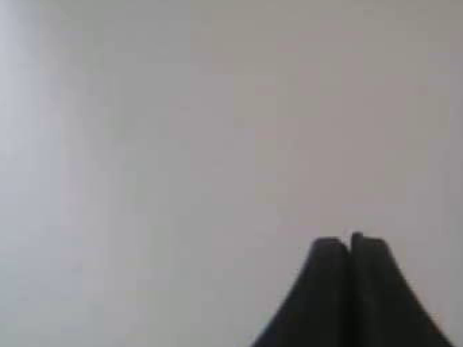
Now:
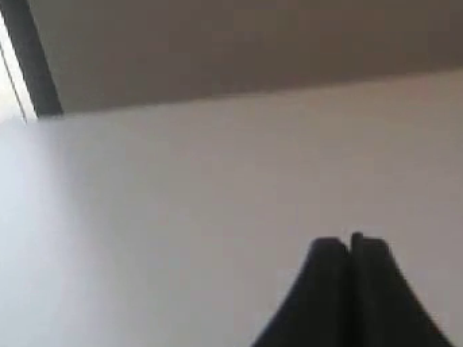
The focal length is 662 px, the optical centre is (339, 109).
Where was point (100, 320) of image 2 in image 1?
[23, 61]
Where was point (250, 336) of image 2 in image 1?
[187, 81]
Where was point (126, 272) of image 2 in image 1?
[50, 16]
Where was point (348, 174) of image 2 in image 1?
out of view
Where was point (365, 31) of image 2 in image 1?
out of view
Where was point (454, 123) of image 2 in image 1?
out of view
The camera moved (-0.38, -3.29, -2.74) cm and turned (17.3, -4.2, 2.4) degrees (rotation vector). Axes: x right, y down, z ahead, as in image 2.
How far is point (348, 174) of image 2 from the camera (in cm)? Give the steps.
In image 1: out of view, so can't triangulate
Depth by eye ≈ 55.0 cm
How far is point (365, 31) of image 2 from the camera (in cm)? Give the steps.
In image 1: out of view, so can't triangulate
Depth by eye ≈ 79.0 cm
